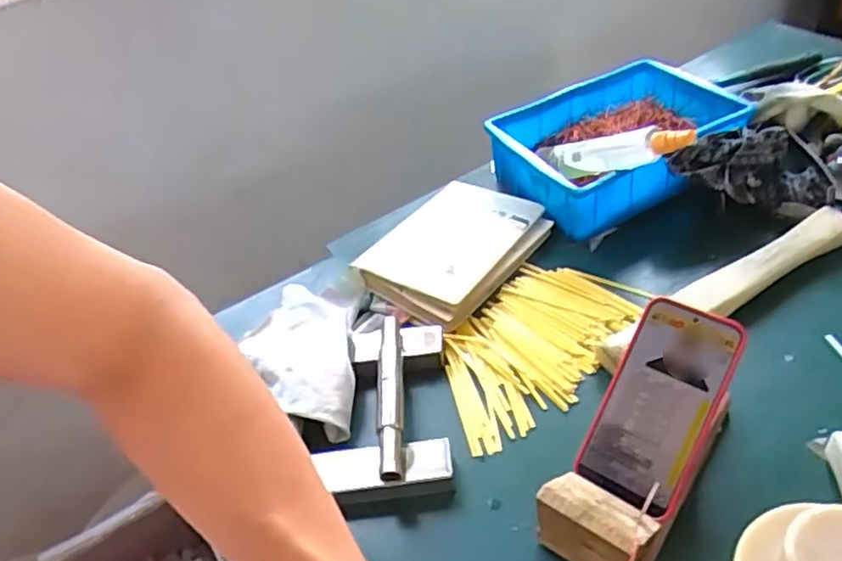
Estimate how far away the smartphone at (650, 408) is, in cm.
52.5
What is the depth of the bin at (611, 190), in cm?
85.6
